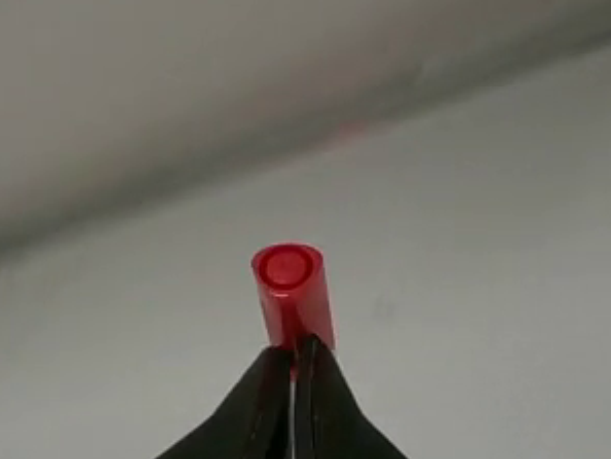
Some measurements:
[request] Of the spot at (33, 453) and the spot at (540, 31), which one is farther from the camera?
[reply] Farther: the spot at (33, 453)
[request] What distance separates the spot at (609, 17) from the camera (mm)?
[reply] About 442 millimeters from the camera.
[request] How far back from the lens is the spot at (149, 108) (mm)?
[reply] That's 545 millimeters.
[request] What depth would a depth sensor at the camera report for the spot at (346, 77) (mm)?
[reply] About 515 millimeters from the camera.
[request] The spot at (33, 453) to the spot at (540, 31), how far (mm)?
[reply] The distance is about 523 millimeters.
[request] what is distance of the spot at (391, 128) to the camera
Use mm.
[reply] It's about 522 millimeters away.
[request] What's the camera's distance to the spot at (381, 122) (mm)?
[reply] Looks like 531 millimeters.
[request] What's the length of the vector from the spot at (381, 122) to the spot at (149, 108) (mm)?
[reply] It comes to 154 millimeters.
